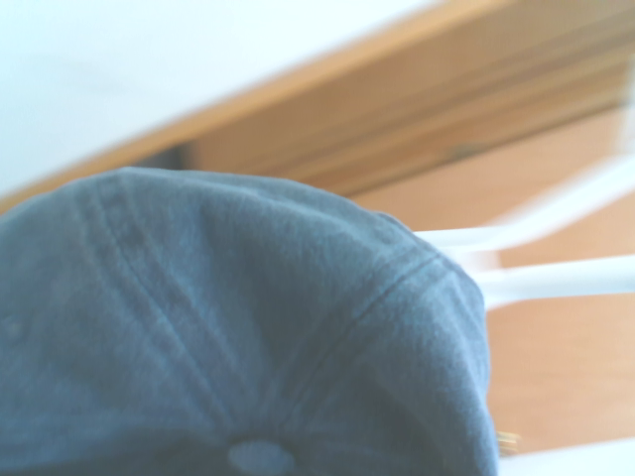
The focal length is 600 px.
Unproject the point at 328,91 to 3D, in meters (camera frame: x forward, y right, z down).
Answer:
(2.383, 0.039, -0.560)

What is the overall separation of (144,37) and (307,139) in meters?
1.555

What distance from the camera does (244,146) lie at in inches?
100.63

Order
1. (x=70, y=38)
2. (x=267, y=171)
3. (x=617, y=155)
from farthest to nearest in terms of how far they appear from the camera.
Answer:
(x=267, y=171) > (x=617, y=155) > (x=70, y=38)

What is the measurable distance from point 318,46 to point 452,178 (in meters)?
1.238

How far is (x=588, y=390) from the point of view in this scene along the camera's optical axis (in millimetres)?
1864

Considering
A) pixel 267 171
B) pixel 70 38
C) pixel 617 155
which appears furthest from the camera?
pixel 267 171

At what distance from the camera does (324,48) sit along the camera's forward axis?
0.858 m

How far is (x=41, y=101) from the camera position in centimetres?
89.1

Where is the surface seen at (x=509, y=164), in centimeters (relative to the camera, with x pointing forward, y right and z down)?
(192.1, 60.5, -21.9)

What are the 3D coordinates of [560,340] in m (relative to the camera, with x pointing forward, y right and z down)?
(1.876, 0.745, 0.333)

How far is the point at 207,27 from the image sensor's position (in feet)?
2.706

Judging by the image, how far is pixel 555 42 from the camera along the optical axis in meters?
1.888

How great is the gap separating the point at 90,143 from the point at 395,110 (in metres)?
1.394

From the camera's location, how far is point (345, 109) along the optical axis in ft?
7.586

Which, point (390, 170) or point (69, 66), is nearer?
point (69, 66)

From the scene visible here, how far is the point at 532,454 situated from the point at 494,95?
115.9 cm

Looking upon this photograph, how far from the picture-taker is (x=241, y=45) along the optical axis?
85.0 cm

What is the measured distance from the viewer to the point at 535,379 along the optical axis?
1920mm

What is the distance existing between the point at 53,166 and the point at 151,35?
32.9cm

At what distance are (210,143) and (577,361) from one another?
171.0 cm

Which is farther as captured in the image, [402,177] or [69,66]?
[402,177]

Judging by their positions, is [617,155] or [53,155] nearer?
[53,155]
